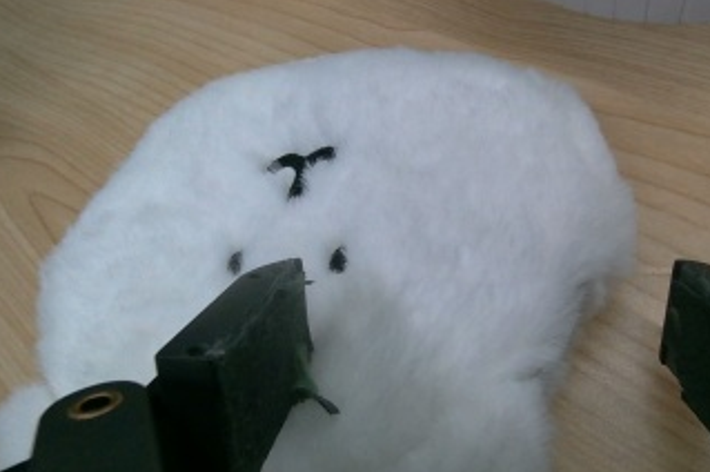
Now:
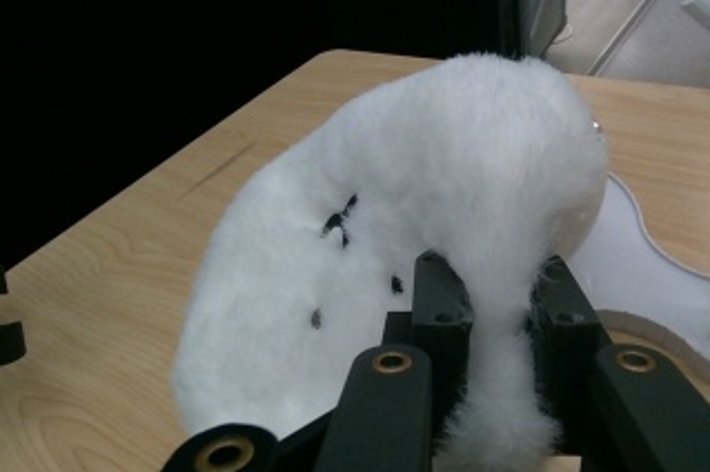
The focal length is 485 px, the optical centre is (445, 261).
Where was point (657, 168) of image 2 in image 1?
out of view
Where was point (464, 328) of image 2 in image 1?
on the gripper
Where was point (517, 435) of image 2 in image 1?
moved
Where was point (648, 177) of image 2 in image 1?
out of view
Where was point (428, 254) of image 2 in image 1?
moved
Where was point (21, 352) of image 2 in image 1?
out of view
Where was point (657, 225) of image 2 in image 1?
out of view
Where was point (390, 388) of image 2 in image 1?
on the gripper
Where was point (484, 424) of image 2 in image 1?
moved
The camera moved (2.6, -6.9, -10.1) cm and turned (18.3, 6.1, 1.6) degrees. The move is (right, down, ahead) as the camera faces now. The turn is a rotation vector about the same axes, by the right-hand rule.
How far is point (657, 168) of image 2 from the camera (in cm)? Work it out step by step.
In image 1: out of view, so can't triangulate
Estimated depth ≈ 35.4 cm
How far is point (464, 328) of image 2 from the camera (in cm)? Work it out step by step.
In image 1: it moves with the camera, so can't triangulate
Estimated depth ≈ 8.1 cm
